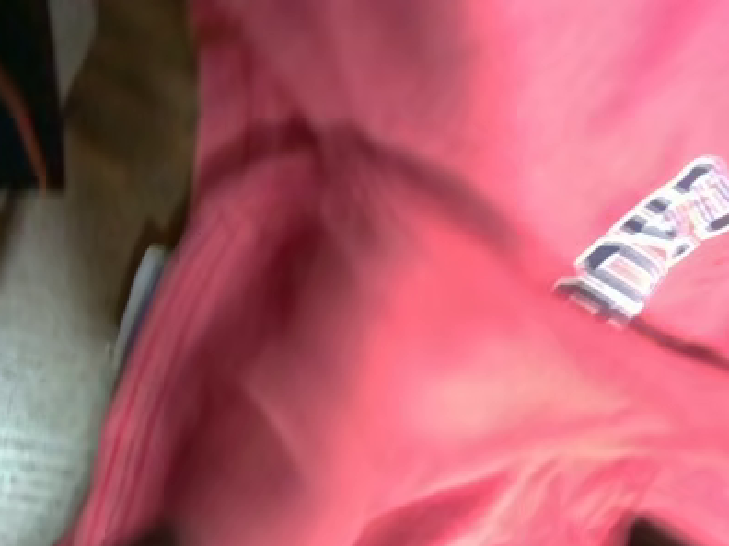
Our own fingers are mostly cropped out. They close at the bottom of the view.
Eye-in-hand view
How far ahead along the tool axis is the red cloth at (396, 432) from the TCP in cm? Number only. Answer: 8.4
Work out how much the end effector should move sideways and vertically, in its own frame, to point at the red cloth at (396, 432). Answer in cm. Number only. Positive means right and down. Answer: [-0.2, 3.9]
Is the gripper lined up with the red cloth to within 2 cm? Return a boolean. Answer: false
